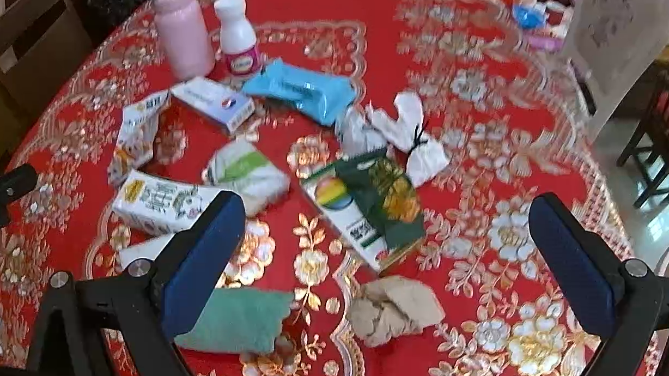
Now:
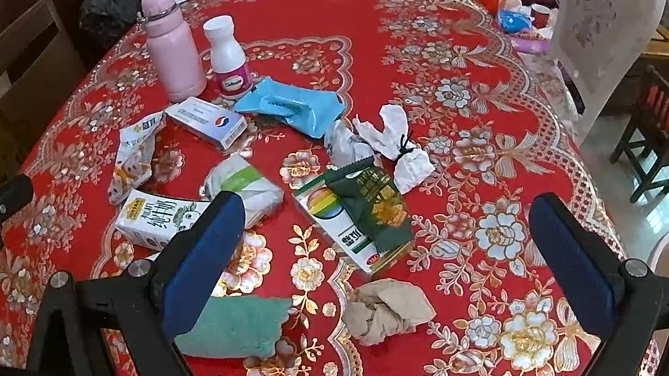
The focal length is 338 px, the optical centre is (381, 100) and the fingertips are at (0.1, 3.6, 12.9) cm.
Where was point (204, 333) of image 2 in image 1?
[200, 325]
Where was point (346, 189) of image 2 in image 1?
[357, 179]
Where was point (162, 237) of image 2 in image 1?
[161, 221]
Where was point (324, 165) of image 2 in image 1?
[334, 153]
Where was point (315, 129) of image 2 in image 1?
[326, 116]
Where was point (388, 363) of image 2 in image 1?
[392, 364]
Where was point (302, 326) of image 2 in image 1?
[303, 322]
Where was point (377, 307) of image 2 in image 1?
[384, 306]
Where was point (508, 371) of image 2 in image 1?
out of view
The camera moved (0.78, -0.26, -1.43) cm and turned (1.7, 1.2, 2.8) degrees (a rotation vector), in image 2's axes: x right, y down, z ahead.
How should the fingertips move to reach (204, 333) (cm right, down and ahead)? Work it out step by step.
Match in image 1: (200, 325)
Lens distortion: too large to triangulate
Estimated depth: about 17.7 cm
Right of the camera: about -13.0 cm
Down from the camera: about 17.1 cm
From the fingertips = (right, down, depth) - fingertips = (-13.0, 17.1, 17.7) - (0.1, 3.6, 12.9) = (-13.1, 13.5, 4.8) cm
Between the fingers? no
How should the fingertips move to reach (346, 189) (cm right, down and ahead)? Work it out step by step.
Match in image 1: (357, 179)
Lens distortion: small
Corrected for the turn = (357, 179) rotated by (-1.7, -1.2, -2.8) degrees = (354, 191)
Shift in x = 354 - 346 = 8 px, too small to triangulate
Estimated depth: about 28.6 cm
Right of the camera: about -3.0 cm
Down from the camera: about 7.8 cm
From the fingertips = (right, down, depth) - fingertips = (-3.0, 7.8, 28.6) - (0.1, 3.6, 12.9) = (-3.1, 4.2, 15.7) cm
Between the fingers? no
